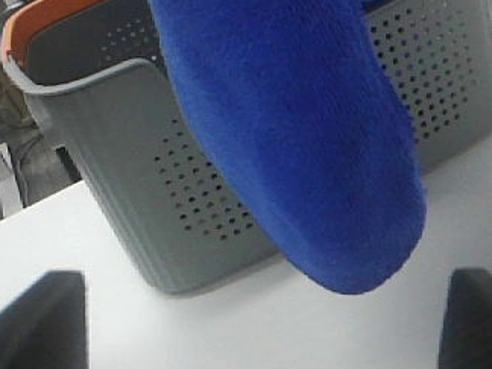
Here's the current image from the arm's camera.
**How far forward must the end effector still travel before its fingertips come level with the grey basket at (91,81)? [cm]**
33.6

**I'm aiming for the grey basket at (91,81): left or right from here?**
left

